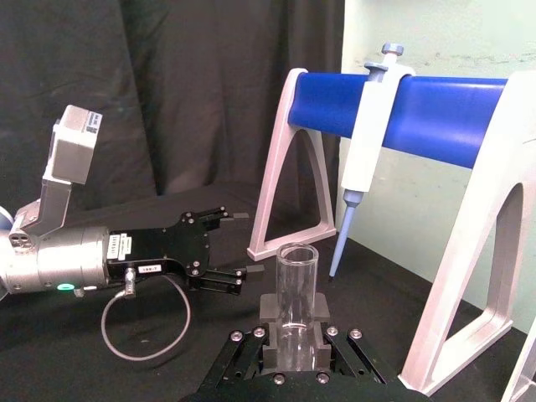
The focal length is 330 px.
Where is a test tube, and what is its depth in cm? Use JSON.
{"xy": [296, 257], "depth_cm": 14.7}
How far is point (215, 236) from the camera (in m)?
0.577
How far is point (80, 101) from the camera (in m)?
0.607
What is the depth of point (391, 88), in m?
0.296
